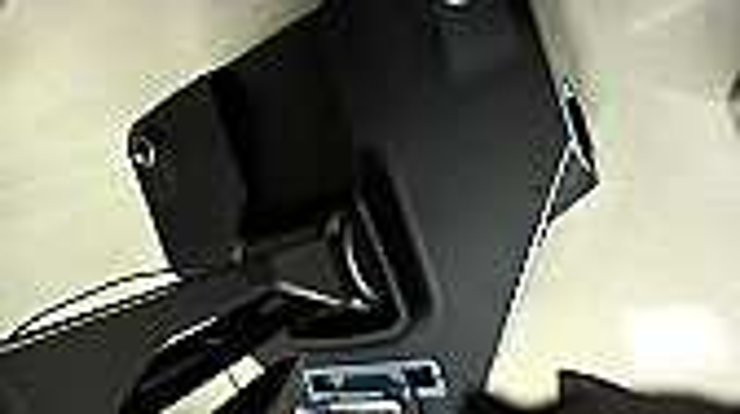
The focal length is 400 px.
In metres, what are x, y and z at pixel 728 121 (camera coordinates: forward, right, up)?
(0.571, 0.517, 0.124)

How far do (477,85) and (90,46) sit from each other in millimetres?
1044

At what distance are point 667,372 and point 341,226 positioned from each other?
2.278 feet

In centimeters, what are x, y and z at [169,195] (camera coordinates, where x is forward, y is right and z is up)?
(65.0, -32.6, 1.8)

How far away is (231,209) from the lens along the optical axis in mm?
591

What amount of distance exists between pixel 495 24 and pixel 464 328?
0.327m

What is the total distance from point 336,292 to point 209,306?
127 mm

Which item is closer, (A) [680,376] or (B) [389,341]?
(B) [389,341]

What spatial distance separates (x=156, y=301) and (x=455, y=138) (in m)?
0.325

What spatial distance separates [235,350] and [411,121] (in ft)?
1.035

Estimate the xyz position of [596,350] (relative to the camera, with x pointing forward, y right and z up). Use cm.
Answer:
(75.0, 42.9, -27.1)

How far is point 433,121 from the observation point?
1.420ft

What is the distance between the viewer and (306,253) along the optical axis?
0.419 meters

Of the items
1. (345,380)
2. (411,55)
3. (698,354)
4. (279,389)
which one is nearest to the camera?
(279,389)

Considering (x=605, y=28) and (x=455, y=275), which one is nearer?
(x=455, y=275)

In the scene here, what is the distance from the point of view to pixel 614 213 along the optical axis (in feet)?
2.181

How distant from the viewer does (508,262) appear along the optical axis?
0.426m

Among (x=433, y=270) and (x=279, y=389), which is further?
(x=433, y=270)

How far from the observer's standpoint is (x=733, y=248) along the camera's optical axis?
619mm

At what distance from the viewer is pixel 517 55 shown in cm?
38.7

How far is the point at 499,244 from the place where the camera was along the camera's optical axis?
42.7 cm

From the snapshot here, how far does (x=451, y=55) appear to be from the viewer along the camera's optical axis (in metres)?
0.413

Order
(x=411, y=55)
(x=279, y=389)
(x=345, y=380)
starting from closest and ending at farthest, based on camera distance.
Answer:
(x=279, y=389) < (x=411, y=55) < (x=345, y=380)
